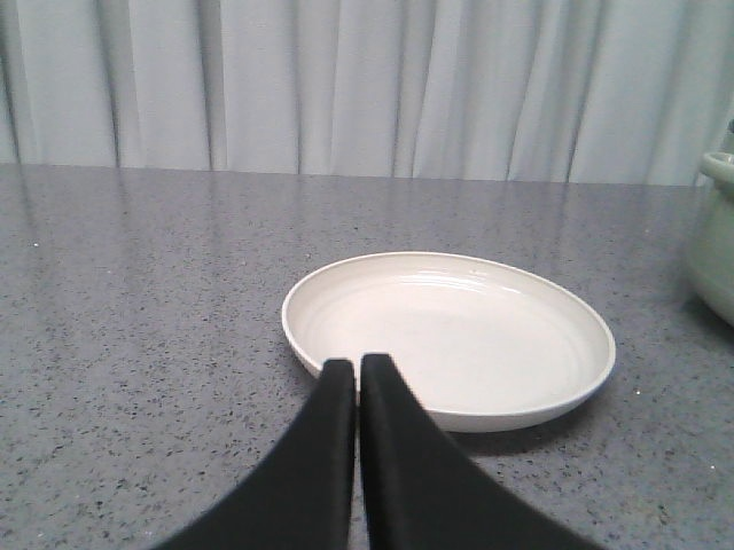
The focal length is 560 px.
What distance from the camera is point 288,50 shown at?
72.4cm

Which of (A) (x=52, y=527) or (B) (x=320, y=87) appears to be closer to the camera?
(A) (x=52, y=527)

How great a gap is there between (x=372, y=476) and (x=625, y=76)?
0.779 meters

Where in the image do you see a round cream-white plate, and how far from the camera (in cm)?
(460,334), 37.0 cm

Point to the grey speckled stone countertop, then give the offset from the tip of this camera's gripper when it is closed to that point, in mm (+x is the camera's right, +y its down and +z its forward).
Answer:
(137,298), offset (-159, 4, 299)

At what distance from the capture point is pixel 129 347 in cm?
35.7

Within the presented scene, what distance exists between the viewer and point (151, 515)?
0.238 m

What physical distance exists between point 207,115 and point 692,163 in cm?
66.0

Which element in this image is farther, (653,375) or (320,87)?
(320,87)

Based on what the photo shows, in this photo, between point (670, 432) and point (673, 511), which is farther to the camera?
point (670, 432)

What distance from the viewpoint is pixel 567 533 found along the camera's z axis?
6.1 cm

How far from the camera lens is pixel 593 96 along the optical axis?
0.752 metres

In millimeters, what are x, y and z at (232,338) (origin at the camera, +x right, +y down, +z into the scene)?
(-79, 57, 370)

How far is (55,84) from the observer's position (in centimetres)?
72.7

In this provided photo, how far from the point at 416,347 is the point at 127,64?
23.04 inches

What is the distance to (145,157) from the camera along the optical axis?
76.7 centimetres

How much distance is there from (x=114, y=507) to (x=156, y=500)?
17 mm

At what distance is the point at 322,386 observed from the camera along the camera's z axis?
0.101m

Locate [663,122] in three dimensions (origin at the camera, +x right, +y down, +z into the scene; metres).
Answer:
(0.414, -0.174, 0.774)
